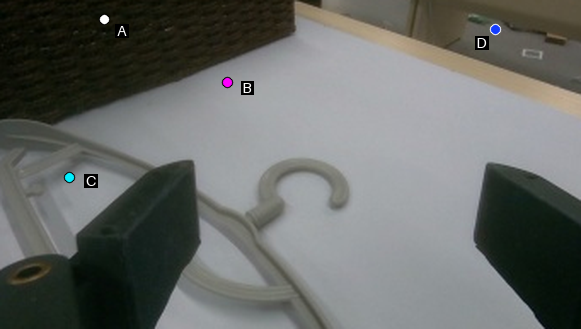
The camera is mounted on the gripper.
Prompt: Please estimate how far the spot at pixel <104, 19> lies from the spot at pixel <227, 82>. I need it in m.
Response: 0.126 m

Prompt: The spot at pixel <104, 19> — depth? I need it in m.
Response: 0.330 m

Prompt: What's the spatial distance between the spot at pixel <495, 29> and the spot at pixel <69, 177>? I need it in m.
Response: 2.467 m

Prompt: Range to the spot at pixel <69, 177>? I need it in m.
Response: 0.288 m

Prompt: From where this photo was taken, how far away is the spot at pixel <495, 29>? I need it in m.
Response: 2.150 m

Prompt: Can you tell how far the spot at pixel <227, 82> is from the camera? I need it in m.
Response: 0.398 m

